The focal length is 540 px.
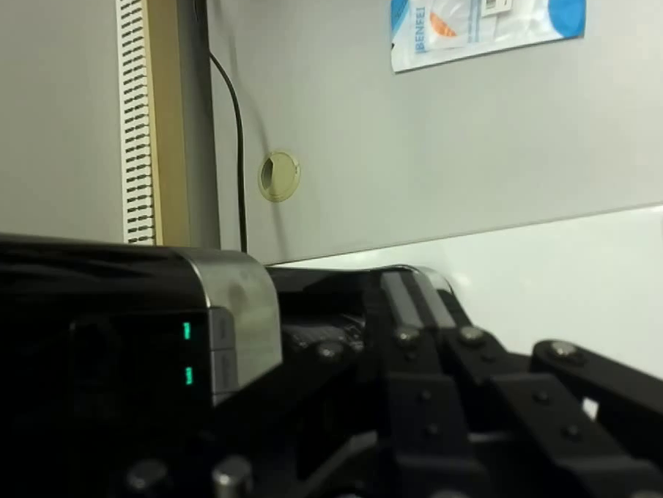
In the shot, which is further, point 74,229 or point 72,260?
point 74,229

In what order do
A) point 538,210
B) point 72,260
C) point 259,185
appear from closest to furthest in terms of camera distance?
1. point 72,260
2. point 538,210
3. point 259,185

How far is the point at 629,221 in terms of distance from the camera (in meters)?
0.374

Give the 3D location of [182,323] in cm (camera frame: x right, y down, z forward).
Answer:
(-5.2, 2.6, 18.7)

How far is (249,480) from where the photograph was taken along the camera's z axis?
86 millimetres

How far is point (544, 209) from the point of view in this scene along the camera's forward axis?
1.745ft

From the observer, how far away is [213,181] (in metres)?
0.762

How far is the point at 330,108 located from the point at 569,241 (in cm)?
37.5

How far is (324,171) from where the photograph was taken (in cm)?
67.5

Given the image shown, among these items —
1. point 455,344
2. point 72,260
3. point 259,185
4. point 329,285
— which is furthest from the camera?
point 259,185

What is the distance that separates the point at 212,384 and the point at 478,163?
0.449 m

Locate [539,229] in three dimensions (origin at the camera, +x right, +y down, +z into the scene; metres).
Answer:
(0.154, -0.015, 0.406)

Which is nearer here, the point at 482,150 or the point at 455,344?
the point at 455,344

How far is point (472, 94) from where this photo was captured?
0.582 metres

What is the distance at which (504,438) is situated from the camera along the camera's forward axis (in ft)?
0.329

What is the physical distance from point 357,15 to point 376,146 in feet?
0.562

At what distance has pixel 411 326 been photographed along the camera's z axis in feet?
0.442

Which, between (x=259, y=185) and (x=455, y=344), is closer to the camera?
(x=455, y=344)

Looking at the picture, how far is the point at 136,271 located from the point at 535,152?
0.461 metres

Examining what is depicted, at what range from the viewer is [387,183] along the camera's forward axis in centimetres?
62.7

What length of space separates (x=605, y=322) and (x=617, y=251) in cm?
4.9

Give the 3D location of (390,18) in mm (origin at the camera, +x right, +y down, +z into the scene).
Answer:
(70, -273, 643)
